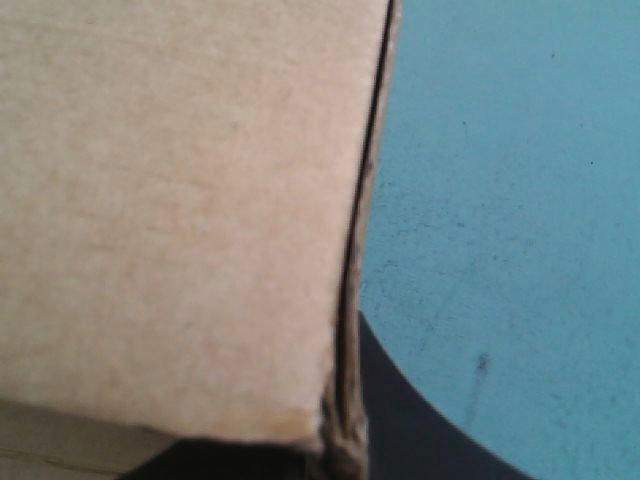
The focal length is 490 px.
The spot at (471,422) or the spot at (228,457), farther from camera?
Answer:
spot at (471,422)
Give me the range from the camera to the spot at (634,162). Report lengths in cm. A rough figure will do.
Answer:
31
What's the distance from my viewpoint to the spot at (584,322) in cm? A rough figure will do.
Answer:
27
